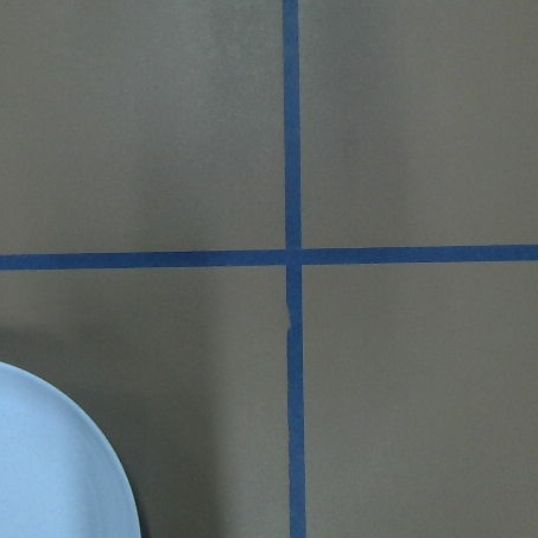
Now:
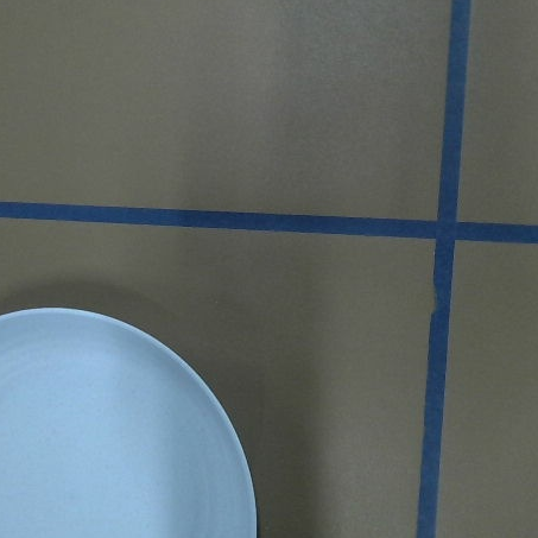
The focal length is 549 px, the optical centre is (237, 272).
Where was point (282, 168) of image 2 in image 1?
[148, 210]
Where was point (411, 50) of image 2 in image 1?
[252, 103]
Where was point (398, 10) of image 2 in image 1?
[239, 68]
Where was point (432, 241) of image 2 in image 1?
[283, 267]
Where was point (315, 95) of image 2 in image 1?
[173, 145]
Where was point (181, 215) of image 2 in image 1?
[58, 259]
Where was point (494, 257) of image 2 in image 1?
[336, 277]
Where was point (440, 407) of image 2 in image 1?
[300, 414]
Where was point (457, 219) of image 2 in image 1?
[302, 246]
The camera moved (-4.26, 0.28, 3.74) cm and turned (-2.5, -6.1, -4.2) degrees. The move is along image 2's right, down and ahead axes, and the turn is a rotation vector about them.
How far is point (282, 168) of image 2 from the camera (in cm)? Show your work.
In image 1: (148, 210)
Lens distortion: small
Corrected for the turn = (148, 210) rotated by (2.5, 6.1, 4.2) degrees = (212, 182)
Parallax in x = 212 - 282 = -70 px
Pixels from centre = 212 - 237 = -25 px
Depth = (focal length × move right - pixels from centre × move ahead) / parallax = (549 × (-4.26) - (-25) × 3.74) / (-70) = (-2338.74 - (-93.5)) / (-70) = -2245.24 / (-70) = 32.1 cm
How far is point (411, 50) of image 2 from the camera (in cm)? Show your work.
In image 1: (252, 103)
Lens distortion: small
Corrected for the turn = (252, 103) rotated by (2.5, 6.1, 4.2) degrees = (325, 78)
Parallax in x = 325 - 411 = -86 px
Pixels from centre = 325 - 237 = 88 px
Depth = (focal length × move right - pixels from centre × move ahead) / parallax = (549 × (-4.26) - 88 × 3.74) / (-86) = (-2338.74 - 329.12) / (-86) = -2667.86 / (-86) = 31.0 cm
